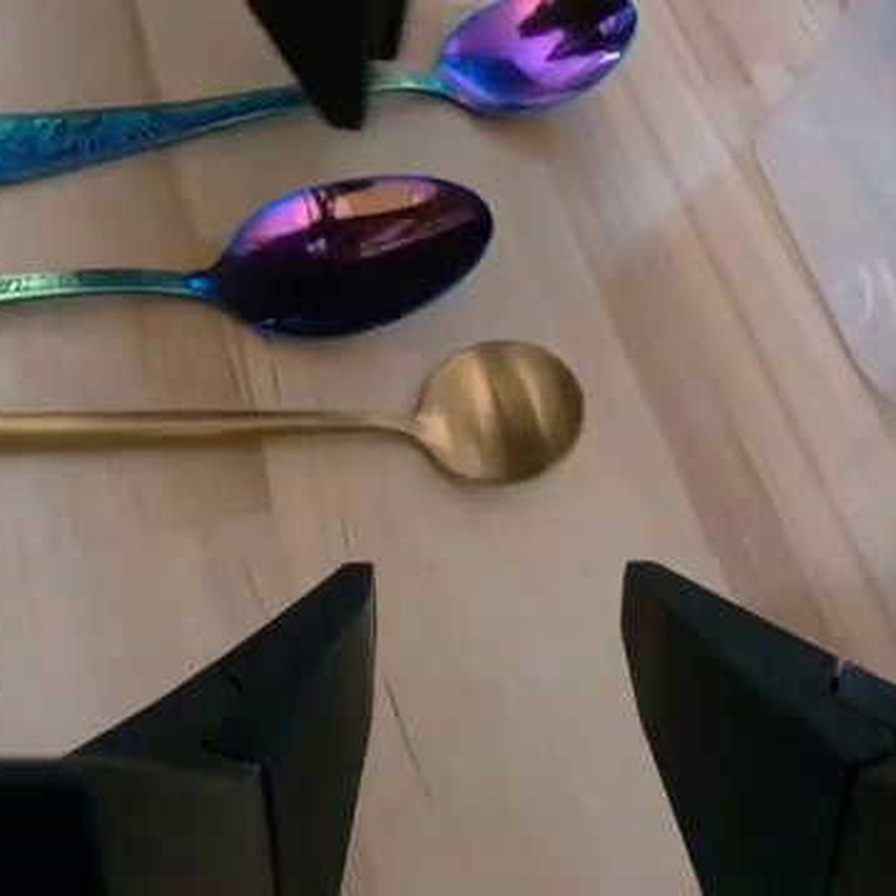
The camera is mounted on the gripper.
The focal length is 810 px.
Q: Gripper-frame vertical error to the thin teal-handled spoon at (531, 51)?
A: Go 8.3 cm up.
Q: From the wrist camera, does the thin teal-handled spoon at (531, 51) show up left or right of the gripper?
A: I'm going with right.
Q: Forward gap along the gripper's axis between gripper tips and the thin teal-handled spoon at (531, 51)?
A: Something like 17.5 cm.
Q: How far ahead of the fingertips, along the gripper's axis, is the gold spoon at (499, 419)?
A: It's 8.2 cm.
